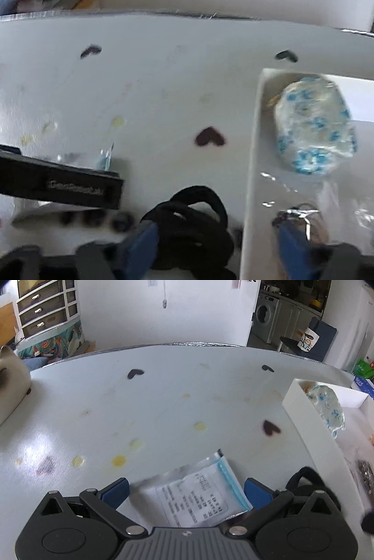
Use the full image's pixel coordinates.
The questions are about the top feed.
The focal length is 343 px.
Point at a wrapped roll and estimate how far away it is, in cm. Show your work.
Location: (313, 127)
Edges: (300, 80), (326, 175)
Size in the image = √((326 − 300)² + (175 − 80)²) = 98 px
Real size ≈ 8.5 cm
Depth = focal length × real size / size in the image = 343 × 8.5 / 98 = 29.8 cm
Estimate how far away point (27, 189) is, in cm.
16.4
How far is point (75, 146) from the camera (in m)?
0.315
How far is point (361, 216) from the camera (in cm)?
26.2
